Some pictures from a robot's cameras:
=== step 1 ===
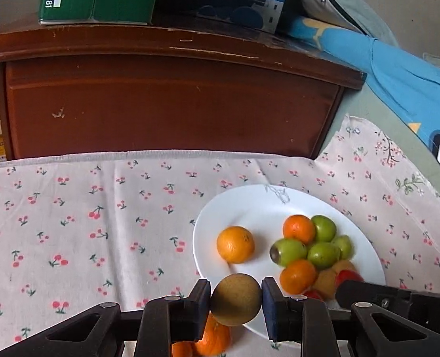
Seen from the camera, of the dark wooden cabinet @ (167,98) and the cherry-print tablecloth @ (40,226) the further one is the dark wooden cabinet.
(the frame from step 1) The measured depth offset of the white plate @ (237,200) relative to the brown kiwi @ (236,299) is 19.1cm.
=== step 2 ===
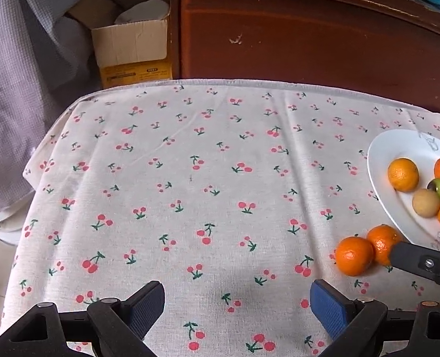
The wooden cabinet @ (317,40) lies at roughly 31.3cm from the camera.
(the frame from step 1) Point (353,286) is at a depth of 16.4cm.
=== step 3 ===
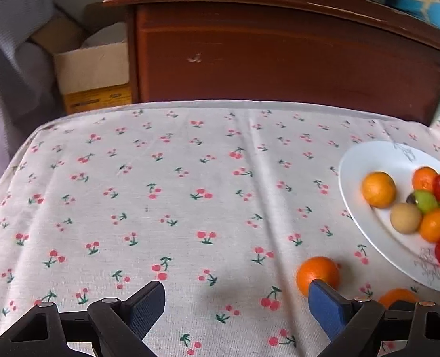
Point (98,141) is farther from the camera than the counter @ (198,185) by 4.5cm.
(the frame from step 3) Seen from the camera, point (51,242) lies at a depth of 19.8cm.
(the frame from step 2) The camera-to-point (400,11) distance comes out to 25.8cm.
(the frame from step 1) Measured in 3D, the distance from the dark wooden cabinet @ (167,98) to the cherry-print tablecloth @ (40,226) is 19.2cm.
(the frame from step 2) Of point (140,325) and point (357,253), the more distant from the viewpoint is point (357,253).
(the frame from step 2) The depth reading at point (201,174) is 26.2cm.
